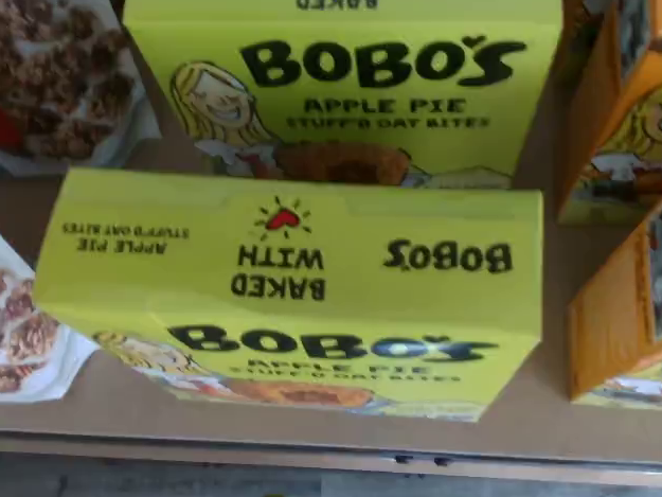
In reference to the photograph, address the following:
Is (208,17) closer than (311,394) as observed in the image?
Yes

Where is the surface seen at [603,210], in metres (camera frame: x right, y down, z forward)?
(0.142, -0.020, 0.334)

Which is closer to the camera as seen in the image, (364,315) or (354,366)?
(364,315)

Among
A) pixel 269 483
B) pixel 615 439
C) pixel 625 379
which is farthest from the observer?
pixel 269 483

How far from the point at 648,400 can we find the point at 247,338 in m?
0.19

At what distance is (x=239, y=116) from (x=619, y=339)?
18.2 cm

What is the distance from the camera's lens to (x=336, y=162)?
310 millimetres

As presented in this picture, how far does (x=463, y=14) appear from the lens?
22.3cm

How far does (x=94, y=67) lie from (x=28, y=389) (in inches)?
6.48

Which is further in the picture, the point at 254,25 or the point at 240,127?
the point at 240,127

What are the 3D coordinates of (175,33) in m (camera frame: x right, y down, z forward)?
(-0.057, -0.079, 0.238)

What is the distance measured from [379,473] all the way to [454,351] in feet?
2.81

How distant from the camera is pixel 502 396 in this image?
322 millimetres

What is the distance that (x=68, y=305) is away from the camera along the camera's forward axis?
19.9 cm

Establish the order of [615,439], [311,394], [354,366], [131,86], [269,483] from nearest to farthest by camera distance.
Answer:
[354,366] < [311,394] < [615,439] < [131,86] < [269,483]

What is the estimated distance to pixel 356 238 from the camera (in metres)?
0.20

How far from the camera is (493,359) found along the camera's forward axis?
0.21 m

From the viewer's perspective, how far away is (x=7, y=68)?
0.31 m

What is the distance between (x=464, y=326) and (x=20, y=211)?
0.994 ft

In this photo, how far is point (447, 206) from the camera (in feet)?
0.65

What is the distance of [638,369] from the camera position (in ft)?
0.77

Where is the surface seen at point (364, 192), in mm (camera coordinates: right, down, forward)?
(11, -18, 203)

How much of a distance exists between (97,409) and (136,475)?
772mm
